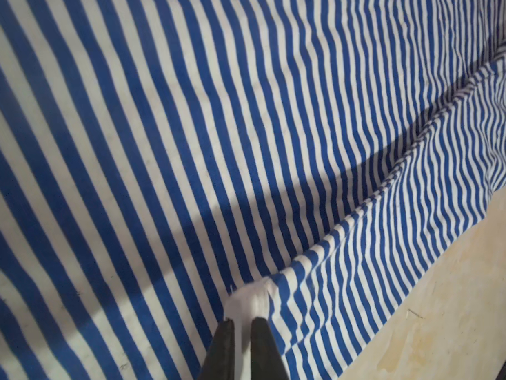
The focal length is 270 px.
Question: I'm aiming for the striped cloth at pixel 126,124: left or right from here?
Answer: Left, that's it.

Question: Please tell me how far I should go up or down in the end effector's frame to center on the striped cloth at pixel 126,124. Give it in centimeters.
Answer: 5.9 centimetres up.

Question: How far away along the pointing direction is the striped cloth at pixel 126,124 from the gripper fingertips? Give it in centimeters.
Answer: The striped cloth at pixel 126,124 is 4.5 centimetres ahead.

